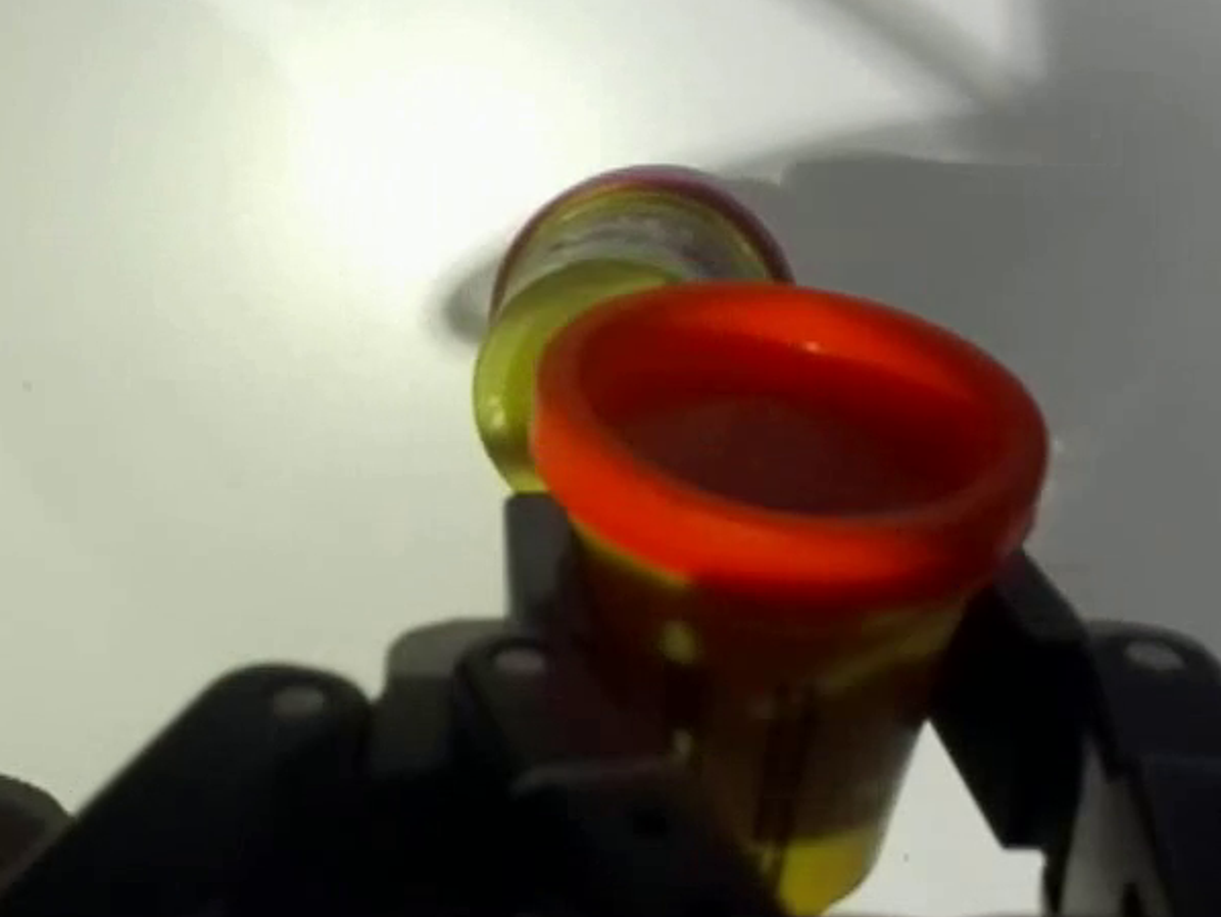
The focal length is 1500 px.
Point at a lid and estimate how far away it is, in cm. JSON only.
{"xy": [791, 444], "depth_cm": 16.6}
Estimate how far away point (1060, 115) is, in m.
0.233
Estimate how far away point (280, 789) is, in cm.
10.7
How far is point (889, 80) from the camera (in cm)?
23.7
